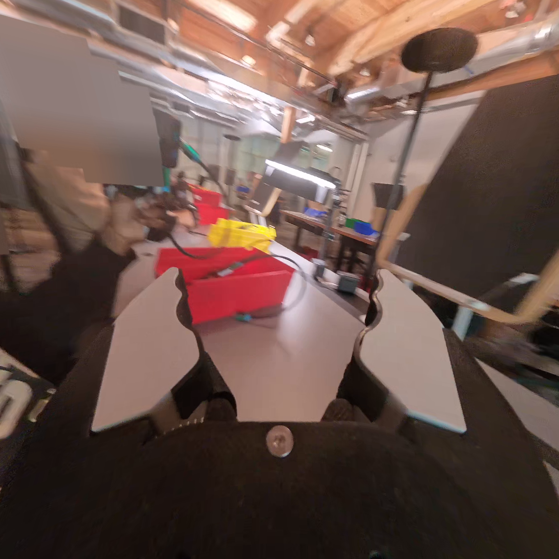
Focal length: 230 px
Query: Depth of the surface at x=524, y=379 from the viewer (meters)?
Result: Around 1.60 m
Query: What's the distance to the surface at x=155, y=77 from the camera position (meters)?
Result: Around 4.61 m
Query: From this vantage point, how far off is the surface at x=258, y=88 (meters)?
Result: Around 4.35 m
